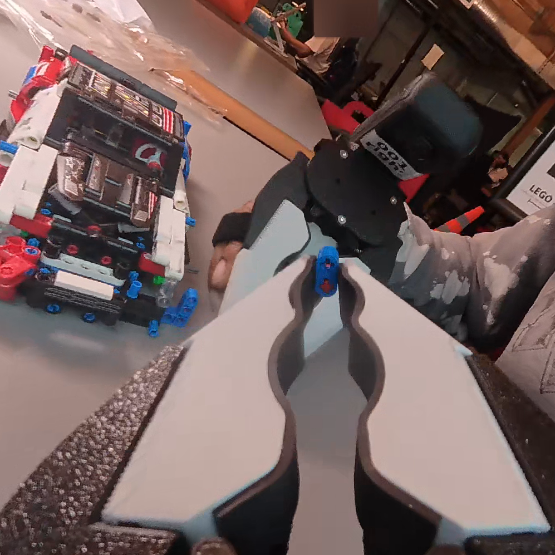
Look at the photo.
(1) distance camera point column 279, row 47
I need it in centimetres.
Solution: about 301.6 centimetres
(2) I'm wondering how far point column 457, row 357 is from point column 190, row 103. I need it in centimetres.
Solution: about 63.1 centimetres
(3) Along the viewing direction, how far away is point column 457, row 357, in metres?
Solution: about 0.090 metres
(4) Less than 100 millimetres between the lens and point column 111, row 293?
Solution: no
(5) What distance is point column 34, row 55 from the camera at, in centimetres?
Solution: about 49.1 centimetres
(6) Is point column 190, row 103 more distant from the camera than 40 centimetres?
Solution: yes
